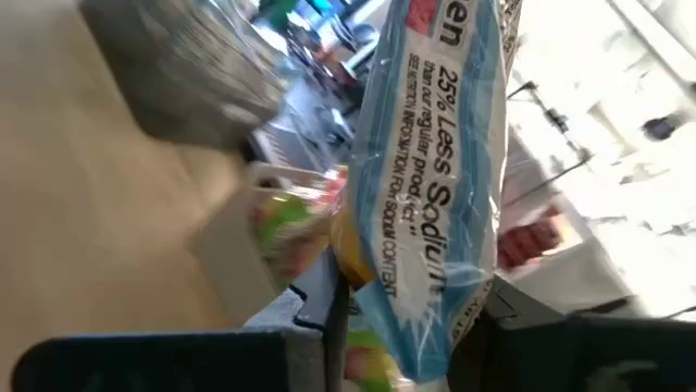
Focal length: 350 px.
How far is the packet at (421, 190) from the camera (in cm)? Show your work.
Real span: about 3.0 cm
Edges: (348, 183), (499, 198)
Span in pixels = sqrt((499 - 348)^2 + (198 - 183)^2) = 152 px
Depth = focal length * real span / span in pixels = 350 * 3.0 / 152 = 6.9 cm
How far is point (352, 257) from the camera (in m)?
0.073
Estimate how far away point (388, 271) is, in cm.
6.7
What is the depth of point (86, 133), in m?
0.261
